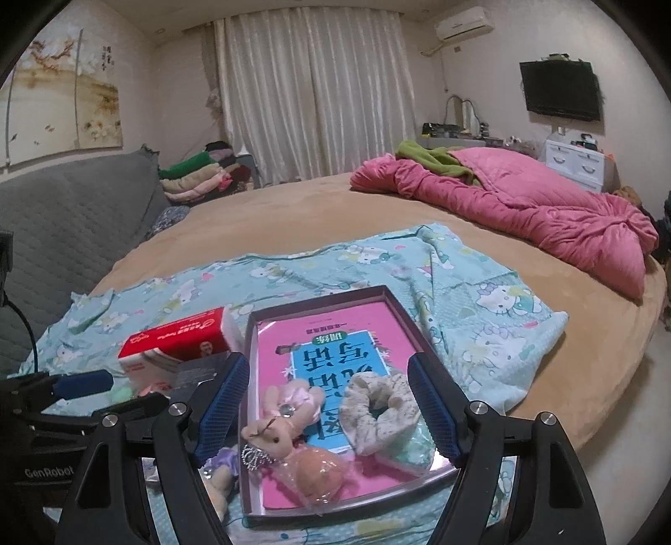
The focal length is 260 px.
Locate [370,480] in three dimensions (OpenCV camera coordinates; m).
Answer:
(0.036, 0.177, 0.187)

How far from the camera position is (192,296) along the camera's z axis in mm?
538

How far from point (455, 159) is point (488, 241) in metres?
0.605

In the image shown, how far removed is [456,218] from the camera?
0.734 m

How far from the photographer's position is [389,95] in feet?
7.899

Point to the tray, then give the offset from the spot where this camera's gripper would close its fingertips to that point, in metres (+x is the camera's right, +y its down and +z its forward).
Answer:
[335,301], offset (0.006, -0.014, 0.283)

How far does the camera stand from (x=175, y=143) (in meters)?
2.115

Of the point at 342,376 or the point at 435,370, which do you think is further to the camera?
the point at 342,376

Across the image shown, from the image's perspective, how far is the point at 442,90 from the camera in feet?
7.881

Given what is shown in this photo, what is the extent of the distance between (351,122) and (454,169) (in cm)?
217.3

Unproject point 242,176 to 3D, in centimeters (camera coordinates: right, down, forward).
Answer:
(-83.6, -105.0, 219.3)

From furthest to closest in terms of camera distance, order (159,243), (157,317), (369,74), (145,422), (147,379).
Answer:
(369,74), (159,243), (157,317), (147,379), (145,422)

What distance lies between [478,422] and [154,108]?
10.331ft

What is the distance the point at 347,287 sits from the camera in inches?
19.16

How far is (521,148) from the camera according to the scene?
5.296ft

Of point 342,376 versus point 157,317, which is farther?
point 157,317

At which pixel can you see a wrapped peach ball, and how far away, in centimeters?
(319, 474), 16.6 centimeters

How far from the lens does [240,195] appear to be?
161.5 centimetres

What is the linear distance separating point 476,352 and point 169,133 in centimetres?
315.5
